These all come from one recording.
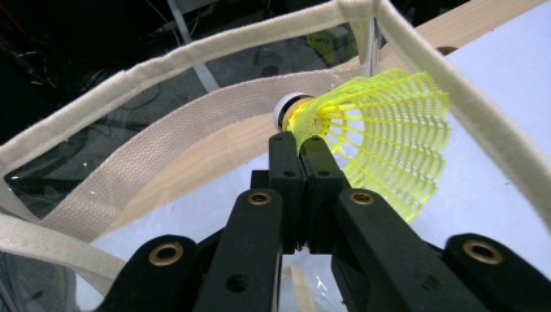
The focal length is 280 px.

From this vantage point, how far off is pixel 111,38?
134.3 centimeters
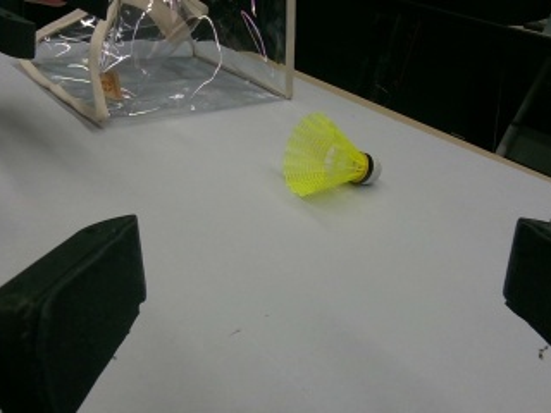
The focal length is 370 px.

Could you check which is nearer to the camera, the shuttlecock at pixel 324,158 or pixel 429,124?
The shuttlecock at pixel 324,158
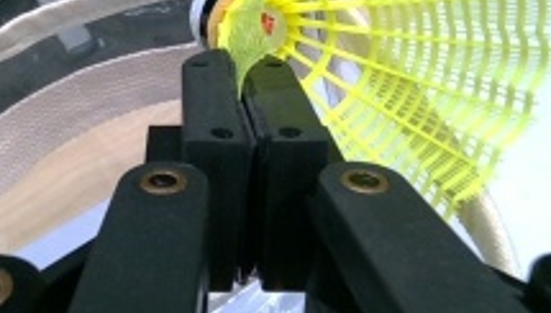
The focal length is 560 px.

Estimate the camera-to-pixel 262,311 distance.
29.4 centimeters
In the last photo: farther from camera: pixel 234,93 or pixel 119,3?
Pixel 119,3
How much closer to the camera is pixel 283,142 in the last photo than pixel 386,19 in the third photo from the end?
2.2 centimeters
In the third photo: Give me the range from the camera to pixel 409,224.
7.1 centimeters
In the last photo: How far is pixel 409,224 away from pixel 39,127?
16.3 centimeters
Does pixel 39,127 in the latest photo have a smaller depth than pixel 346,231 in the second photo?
Yes
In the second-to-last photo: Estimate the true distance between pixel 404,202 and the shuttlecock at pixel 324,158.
8.4 centimeters
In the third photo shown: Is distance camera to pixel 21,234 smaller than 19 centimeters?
No
